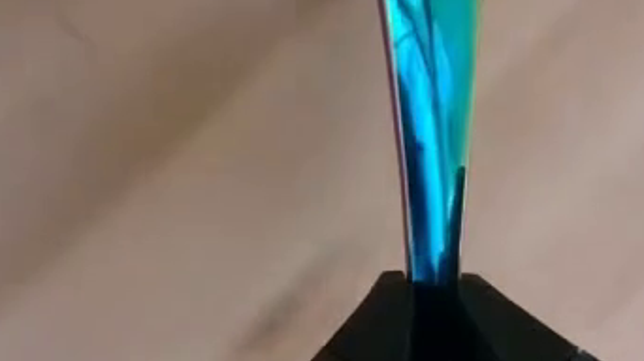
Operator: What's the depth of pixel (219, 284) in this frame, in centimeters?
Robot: ~13.9 cm
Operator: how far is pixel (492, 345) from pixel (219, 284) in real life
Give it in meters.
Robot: ~0.077 m
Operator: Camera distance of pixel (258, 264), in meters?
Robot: ~0.141 m
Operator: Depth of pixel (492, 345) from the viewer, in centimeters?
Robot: ~7.7 cm
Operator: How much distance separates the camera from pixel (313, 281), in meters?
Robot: ~0.147 m
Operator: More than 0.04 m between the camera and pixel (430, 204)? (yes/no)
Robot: yes
